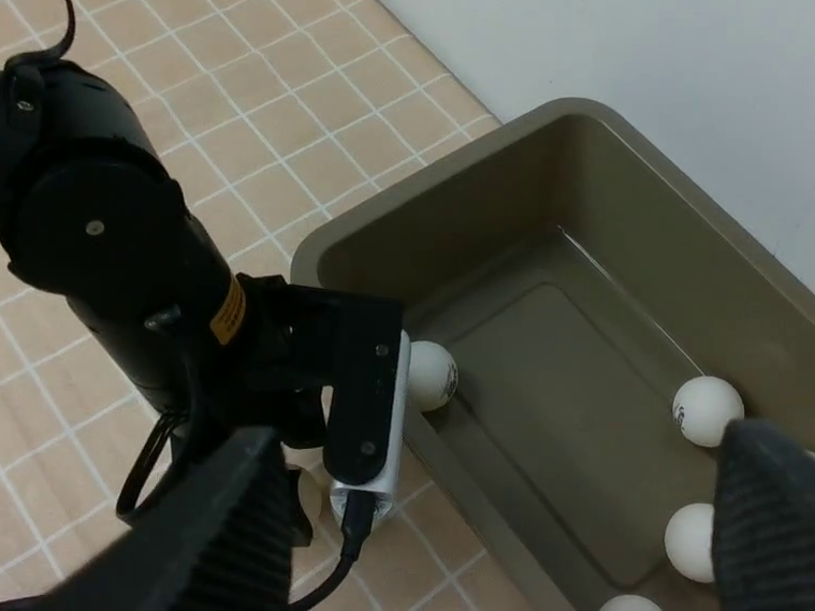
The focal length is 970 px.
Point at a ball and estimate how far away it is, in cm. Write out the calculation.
Pixel: (707, 403)
Edges: (683, 434), (727, 383)
Apparent size = sqrt((727 - 683)^2 + (434 - 383)^2) = 67 px
Physical size: about 3.9 cm
Depth = focal length * physical size / apparent size = 970 * 3.9 / 67 = 56.5 cm
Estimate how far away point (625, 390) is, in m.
0.593
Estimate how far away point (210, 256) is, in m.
0.371
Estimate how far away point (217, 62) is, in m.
0.705
